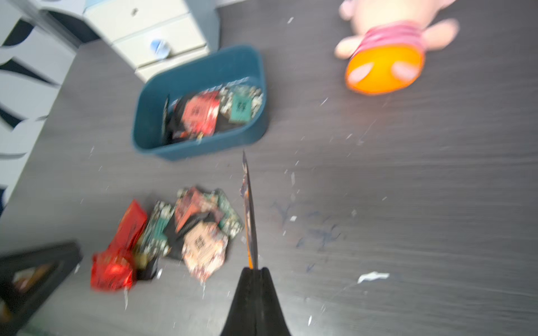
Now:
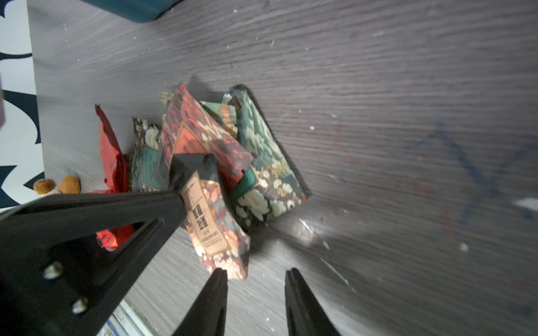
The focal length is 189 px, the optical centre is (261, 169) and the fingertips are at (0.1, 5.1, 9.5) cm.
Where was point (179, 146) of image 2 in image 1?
[189, 212]
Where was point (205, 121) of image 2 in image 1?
[205, 201]
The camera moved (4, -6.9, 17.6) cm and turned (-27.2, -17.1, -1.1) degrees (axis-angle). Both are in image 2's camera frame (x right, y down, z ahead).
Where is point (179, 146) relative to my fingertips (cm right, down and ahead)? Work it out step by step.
Same point in image 1: (189, 212)
Lens distortion: small
Corrected for the turn = (189, 212) rotated by (27.2, 17.1, 1.1) degrees = (249, 119)
Disparity in x = 249 - 179 = 70 px
Pixels from centre = 249 - 261 = -12 px
Depth = (focal length × move right - pixels from centre × move ahead) / disparity = (189 × 4 - (-12) × 17.6) / 70 = (756 - (-211.2)) / 70 = 967.2 / 70 = 13.8 cm
Right of the camera ≈ -6.0 cm
Down from the camera ≈ -1.5 cm
From the fingertips = (right, down, depth) - fingertips = (-6.0, -1.5, 13.8) - (0.1, 5.1, 9.5) = (-6.1, -6.6, 4.3) cm
Would the fingertips close on that exact spot? no
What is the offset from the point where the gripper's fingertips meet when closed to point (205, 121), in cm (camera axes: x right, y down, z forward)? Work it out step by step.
Same point in image 1: (205, 201)
Lens distortion: small
Corrected for the turn = (205, 201) rotated by (27.2, 17.1, 1.1) degrees = (263, 108)
Disparity in x = 263 - 205 = 58 px
Pixels from centre = 263 - 261 = 2 px
Depth = (focal length × move right - pixels from centre × move ahead) / disparity = (189 × 4 - 2 × 17.6) / 58 = (756 - 35.2) / 58 = 720.8 / 58 = 12.4 cm
Right of the camera ≈ -3.6 cm
Down from the camera ≈ -2.9 cm
From the fingertips = (right, down, depth) - fingertips = (-3.6, -2.9, 12.4) - (0.1, 5.1, 9.5) = (-3.7, -8.0, 2.9) cm
Would the fingertips close on that exact spot? no
